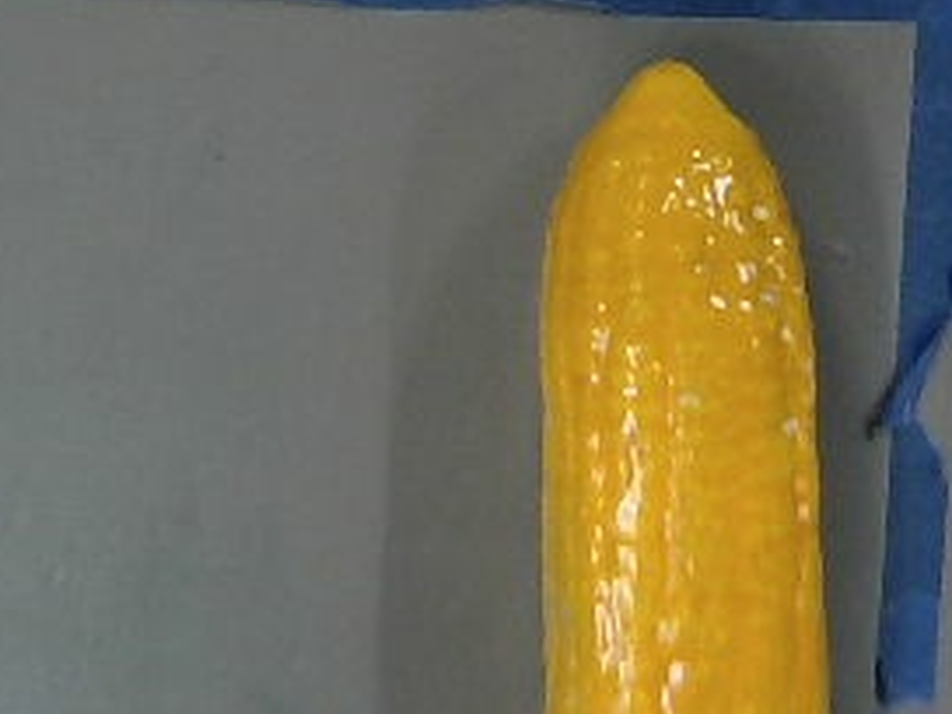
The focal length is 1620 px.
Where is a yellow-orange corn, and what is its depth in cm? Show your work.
Pixel: (677, 327)
Endpoints: (544, 522), (817, 519)
Size in the image = √((817 − 544)² + (522 − 519)²) = 273 px
Actual size ≈ 4.0 cm
Distance from the camera = focal length × actual size / size in the image = 1620 × 4.0 / 273 = 23.7 cm
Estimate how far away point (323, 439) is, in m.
0.272
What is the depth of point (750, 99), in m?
0.267
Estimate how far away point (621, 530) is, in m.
0.239
